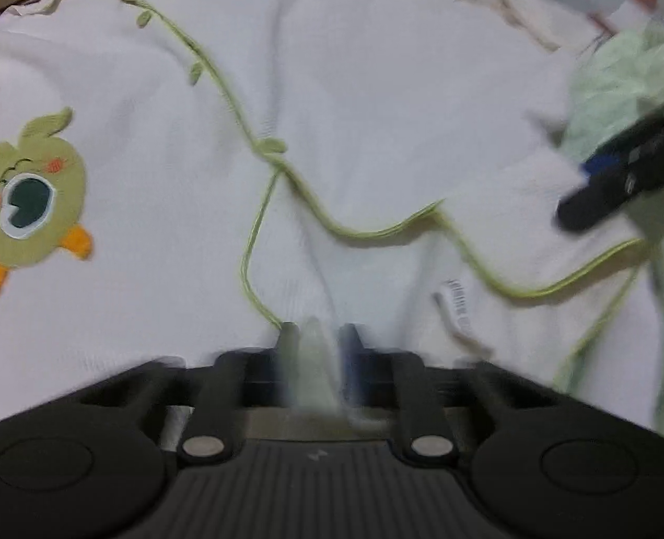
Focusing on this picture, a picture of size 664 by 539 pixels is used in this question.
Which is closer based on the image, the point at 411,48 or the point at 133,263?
the point at 133,263

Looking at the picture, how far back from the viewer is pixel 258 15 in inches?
12.74

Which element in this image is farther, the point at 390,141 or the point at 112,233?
the point at 390,141

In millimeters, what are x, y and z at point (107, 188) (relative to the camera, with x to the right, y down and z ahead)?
(-154, -54, 234)

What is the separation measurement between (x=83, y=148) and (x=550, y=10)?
0.606m

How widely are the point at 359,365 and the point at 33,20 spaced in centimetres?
56.8

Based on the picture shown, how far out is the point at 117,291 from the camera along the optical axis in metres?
0.208

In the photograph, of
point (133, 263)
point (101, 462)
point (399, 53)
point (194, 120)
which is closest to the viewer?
point (101, 462)

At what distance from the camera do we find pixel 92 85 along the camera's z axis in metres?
0.273

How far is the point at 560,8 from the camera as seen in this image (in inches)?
16.23

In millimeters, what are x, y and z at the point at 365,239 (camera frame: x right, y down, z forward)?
(20, -17, 230)

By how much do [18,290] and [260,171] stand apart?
0.190m

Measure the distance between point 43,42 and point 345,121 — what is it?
374 mm

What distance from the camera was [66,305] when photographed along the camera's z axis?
20.3 centimetres

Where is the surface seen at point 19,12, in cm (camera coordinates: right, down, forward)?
(-43.3, -35.4, 31.6)

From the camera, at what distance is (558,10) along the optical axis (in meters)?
0.410

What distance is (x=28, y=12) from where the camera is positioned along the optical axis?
321 mm

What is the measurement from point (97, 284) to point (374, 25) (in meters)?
0.341

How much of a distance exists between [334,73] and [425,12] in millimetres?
171

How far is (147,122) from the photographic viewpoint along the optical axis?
25.8 centimetres

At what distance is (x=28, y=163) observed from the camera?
237 mm

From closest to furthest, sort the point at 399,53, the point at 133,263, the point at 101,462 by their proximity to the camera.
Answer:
the point at 101,462, the point at 133,263, the point at 399,53
